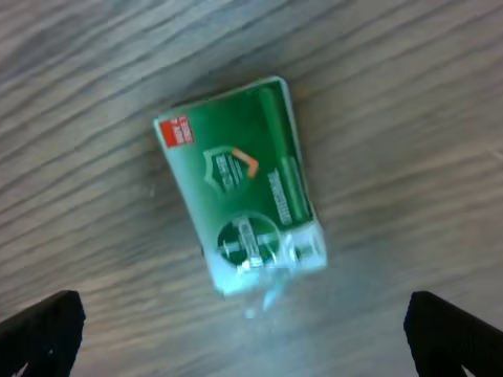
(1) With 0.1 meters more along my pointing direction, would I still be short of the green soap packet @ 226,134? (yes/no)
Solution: no
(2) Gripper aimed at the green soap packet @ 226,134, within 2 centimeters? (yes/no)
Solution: no
